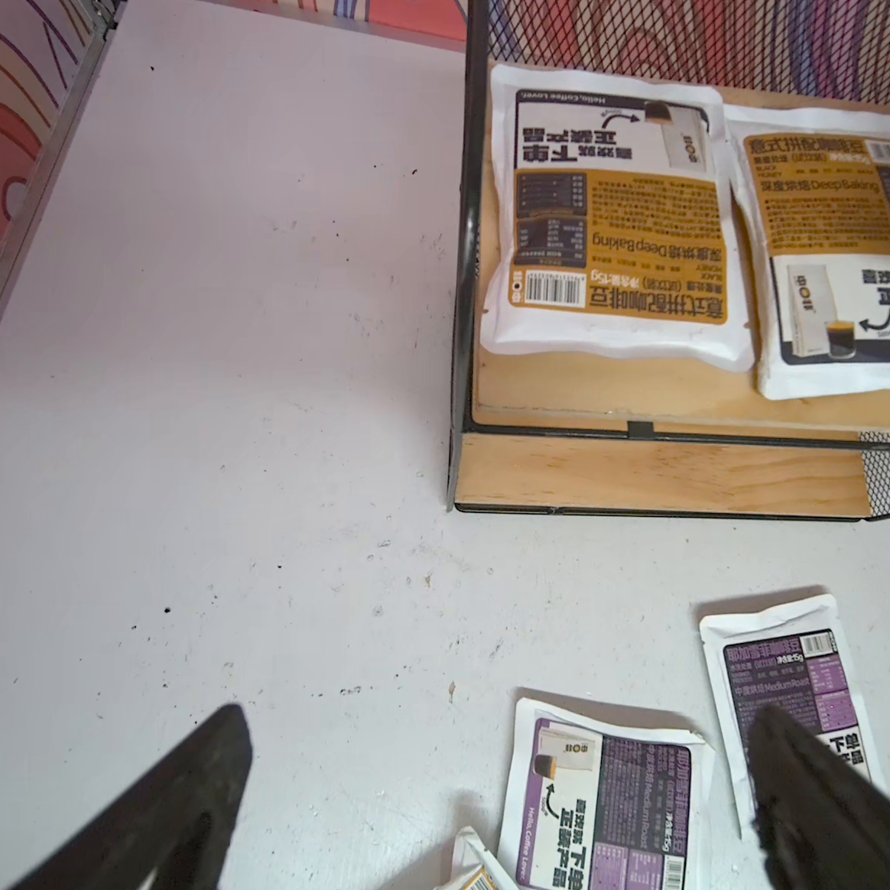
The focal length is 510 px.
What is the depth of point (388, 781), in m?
0.295
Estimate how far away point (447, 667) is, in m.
0.314
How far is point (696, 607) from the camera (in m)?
0.339
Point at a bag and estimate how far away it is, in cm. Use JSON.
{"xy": [617, 278], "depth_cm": 18.3}
